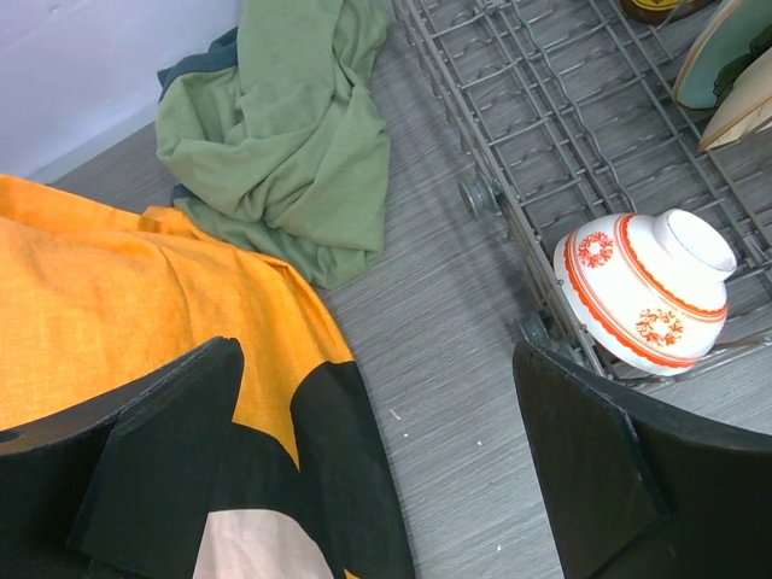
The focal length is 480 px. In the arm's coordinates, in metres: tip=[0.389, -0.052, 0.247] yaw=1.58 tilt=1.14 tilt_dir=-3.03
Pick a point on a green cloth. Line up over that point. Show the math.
Green cloth: pixel (274, 139)
Spot straight below the gripper: (444, 388)
Gap right in the picture ≈ -0.111 m
Gap up in the picture ≈ 0.179 m
Picture right, in the arm's axes = (cos(yaw), sin(yaw)) = (cos(1.58), sin(1.58)) = (-0.009, 1.000)
Picture up, in the arm's axes = (-sin(yaw), cos(yaw)) = (-1.000, -0.009)
Move = gap right × picture right + gap up × picture up = -0.111 × (-0.009, 1.000) + 0.179 × (-1.000, -0.009) = (-0.178, -0.113) m
New position = tip + move = (0.389, -0.052) + (-0.178, -0.113) = (0.211, -0.165) m
Length of the move = √((-0.178)² + (-0.113)²) = 0.211 m
Lined up before the move (within 0.02 m)? 0.211 ≥ 0.02, so no
